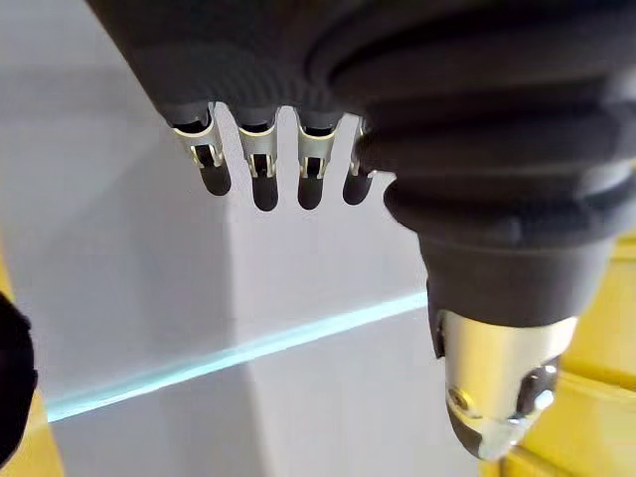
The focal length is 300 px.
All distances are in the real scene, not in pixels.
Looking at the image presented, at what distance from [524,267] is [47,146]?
71.6cm

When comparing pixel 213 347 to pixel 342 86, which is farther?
pixel 213 347

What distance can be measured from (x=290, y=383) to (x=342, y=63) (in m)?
0.765

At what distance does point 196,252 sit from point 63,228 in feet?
0.728

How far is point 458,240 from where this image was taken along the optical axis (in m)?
0.070

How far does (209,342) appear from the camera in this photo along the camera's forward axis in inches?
25.31

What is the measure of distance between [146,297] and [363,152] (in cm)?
63.6

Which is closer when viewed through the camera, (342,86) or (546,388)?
(342,86)

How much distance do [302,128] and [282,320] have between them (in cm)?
65.6

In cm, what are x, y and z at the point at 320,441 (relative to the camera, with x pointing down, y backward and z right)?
(49.2, -76.5, -1.5)

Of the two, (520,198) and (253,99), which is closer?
(520,198)

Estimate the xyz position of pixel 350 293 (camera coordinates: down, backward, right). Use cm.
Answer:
(12.2, -80.9, 6.4)

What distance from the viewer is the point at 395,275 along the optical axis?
2.891 feet

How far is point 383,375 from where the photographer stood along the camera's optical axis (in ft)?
2.810

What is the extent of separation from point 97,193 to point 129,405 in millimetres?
407

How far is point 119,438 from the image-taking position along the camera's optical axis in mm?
567

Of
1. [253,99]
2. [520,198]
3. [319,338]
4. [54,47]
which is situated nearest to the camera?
[520,198]

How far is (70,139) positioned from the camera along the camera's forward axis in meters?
0.530

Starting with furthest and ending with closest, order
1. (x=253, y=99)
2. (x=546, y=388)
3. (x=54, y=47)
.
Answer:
1. (x=54, y=47)
2. (x=546, y=388)
3. (x=253, y=99)

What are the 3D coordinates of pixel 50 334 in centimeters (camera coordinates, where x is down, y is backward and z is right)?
(15.0, -52.3, -48.5)

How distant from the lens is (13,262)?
49.9 cm

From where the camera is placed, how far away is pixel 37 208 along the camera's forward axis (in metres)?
0.512

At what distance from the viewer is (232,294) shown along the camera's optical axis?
665 millimetres
